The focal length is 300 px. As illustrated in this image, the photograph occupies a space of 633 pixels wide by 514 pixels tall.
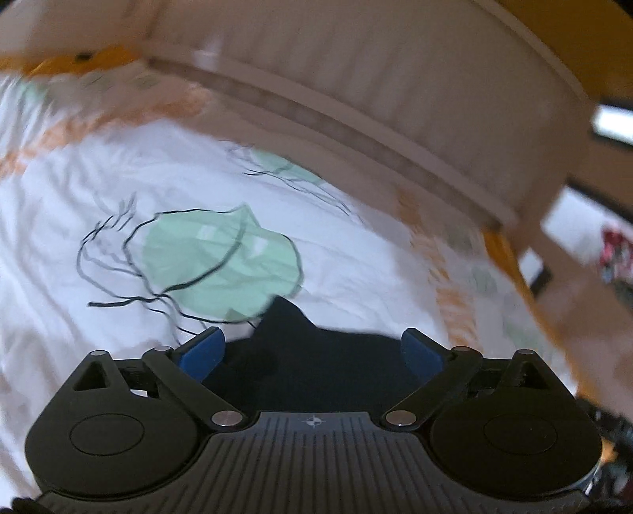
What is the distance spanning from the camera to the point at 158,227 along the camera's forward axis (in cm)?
34.7

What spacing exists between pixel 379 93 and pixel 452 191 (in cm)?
47.7

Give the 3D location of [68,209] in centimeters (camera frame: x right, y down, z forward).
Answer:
(-30.9, -7.1, 26.9)

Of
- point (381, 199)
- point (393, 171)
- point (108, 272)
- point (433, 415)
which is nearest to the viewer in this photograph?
point (433, 415)

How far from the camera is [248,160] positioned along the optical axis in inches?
26.24

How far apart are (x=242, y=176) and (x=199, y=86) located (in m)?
0.618

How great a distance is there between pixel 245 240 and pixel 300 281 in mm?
97

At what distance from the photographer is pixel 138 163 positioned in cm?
43.2

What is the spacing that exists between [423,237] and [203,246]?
0.625 metres

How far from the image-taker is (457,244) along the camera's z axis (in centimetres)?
86.7

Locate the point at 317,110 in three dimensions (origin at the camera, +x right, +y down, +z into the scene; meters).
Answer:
(0.012, -0.554, 0.950)

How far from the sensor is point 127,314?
0.690ft

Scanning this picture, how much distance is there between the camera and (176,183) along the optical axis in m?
0.441

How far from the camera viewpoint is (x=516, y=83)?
31.43 inches

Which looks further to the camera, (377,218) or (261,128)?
(261,128)

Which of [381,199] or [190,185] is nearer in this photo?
[190,185]

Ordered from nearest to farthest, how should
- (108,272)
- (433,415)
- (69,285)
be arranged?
(433,415) → (69,285) → (108,272)

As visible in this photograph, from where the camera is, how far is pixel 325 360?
26.3 cm

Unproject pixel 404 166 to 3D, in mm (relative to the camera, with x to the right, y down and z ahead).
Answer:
(343, -377, 1038)

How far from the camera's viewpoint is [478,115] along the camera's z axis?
90.4cm

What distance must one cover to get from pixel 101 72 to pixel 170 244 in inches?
31.39

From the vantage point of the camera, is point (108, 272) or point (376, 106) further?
point (376, 106)

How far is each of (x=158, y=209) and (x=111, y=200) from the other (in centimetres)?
7.5
